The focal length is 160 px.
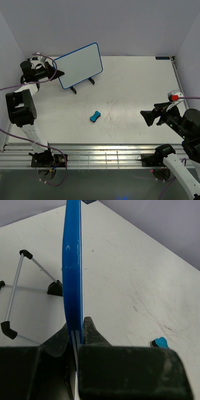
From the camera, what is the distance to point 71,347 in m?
0.084

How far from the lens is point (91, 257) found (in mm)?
518

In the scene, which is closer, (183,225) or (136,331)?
(136,331)

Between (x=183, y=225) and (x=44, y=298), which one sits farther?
(x=183, y=225)

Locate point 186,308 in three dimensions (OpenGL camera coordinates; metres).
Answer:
(0.295, -0.029, -0.581)

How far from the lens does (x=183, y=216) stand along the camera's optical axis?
76.6 cm

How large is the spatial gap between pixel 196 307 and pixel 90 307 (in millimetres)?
432

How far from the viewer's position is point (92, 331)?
0.104m

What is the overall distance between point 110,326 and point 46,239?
1.025 ft

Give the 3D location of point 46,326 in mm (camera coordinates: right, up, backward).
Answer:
(-107, -53, -321)

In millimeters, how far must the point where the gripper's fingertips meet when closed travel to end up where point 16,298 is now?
238

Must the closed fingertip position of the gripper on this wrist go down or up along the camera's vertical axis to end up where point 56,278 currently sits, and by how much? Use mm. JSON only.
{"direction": "up", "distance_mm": 71}

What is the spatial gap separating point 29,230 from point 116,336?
0.389m

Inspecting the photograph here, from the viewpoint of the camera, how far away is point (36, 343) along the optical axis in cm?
29.1

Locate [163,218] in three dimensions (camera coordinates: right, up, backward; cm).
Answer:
(30.0, 38.7, -79.7)

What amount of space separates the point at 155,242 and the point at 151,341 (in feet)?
1.810

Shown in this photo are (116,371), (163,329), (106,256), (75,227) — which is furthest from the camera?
(106,256)

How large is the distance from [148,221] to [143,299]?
0.515 metres

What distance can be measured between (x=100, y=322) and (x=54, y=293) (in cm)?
12.6

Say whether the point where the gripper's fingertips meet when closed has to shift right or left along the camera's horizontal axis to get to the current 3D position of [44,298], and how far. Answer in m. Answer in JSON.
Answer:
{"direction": "left", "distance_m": 0.107}

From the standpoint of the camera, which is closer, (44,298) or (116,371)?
(116,371)

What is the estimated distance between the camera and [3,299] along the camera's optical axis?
312 millimetres

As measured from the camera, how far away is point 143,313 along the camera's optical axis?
1.548 feet

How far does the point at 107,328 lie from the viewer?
385 mm

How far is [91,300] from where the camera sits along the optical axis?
0.412 metres

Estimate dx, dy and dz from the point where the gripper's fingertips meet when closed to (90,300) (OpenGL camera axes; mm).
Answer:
(-8, 17, -263)

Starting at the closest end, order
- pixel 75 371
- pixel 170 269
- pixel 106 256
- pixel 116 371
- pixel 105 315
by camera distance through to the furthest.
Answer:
pixel 116 371, pixel 75 371, pixel 105 315, pixel 106 256, pixel 170 269
